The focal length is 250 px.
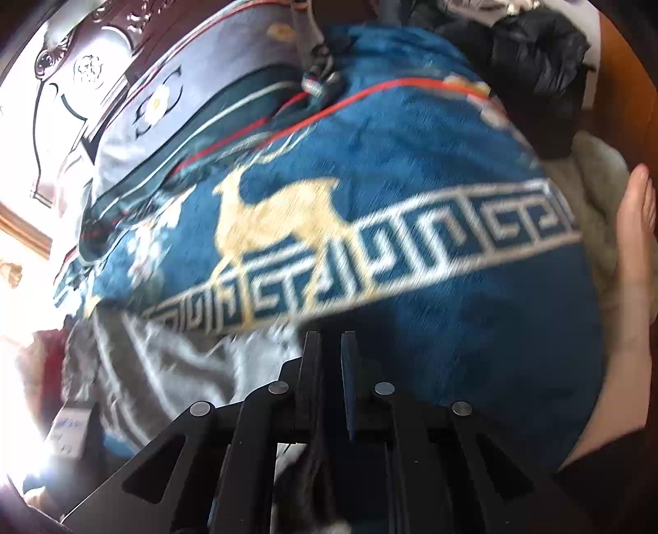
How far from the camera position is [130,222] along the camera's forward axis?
0.408 meters

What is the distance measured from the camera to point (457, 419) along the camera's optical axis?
0.060 metres

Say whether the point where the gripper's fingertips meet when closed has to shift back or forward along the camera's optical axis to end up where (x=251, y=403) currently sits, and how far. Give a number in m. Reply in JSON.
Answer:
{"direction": "back", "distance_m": 0.060}

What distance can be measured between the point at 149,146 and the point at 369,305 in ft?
1.670

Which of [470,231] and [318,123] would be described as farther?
[318,123]

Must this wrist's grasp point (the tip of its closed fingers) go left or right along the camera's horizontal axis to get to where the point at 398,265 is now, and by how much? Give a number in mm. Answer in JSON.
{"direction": "right", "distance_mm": 46}

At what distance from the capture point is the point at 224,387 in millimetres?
164

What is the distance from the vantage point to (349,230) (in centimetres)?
18.9

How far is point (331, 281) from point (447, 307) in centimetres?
8.3

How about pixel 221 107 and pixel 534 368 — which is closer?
pixel 534 368

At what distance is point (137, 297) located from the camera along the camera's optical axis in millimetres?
321

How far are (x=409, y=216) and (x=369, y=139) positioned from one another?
0.322ft

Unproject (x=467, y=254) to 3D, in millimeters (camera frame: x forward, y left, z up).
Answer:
(144, -89, 12)

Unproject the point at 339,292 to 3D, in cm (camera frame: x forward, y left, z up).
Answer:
(17.7, -0.8, -1.3)

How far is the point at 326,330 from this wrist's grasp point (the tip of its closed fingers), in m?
0.043

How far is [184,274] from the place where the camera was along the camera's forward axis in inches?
10.85

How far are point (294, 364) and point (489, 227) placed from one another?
0.494ft

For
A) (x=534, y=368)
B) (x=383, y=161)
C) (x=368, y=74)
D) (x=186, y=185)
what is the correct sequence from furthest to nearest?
(x=186, y=185)
(x=368, y=74)
(x=383, y=161)
(x=534, y=368)

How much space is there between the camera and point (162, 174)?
370 mm

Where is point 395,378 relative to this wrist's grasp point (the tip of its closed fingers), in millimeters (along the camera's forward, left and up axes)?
(10, -40, -27)

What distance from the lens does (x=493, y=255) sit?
140mm

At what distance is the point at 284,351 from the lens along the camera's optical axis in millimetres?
153

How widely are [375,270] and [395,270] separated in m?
0.014

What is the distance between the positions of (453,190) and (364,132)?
0.112 metres

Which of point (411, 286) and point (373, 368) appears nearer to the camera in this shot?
point (373, 368)

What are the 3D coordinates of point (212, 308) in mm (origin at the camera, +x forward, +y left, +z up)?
(232, 114, -35)

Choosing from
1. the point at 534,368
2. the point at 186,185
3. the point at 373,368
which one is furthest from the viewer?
the point at 186,185
